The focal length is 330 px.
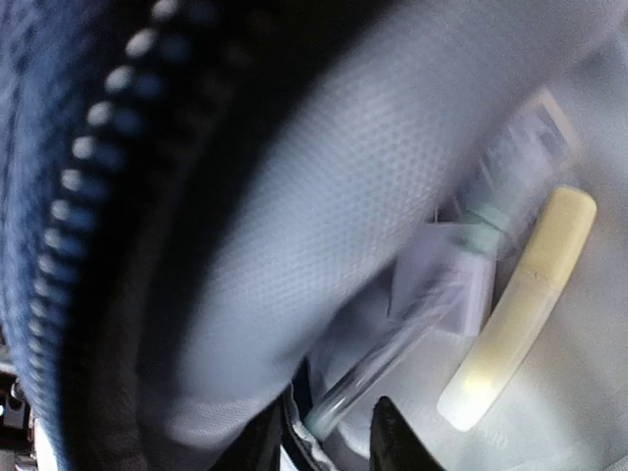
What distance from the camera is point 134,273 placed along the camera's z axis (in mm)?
67

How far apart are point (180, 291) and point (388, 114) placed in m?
0.06

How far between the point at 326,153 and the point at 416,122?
0.02 m

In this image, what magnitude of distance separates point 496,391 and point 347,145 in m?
0.14

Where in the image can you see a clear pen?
[392,343]

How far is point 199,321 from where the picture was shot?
0.07 metres

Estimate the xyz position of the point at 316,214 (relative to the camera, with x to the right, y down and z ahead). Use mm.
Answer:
(0, -4, 63)

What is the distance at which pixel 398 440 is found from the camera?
2.62 inches

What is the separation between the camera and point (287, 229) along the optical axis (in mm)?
63

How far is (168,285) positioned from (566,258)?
0.14 m

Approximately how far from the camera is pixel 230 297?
6.7cm

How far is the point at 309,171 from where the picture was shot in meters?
0.06

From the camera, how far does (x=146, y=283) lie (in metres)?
0.07

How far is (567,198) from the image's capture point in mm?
116

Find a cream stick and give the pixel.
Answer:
(520, 314)

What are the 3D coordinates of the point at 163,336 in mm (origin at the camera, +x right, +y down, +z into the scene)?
(-37, 25, 71)
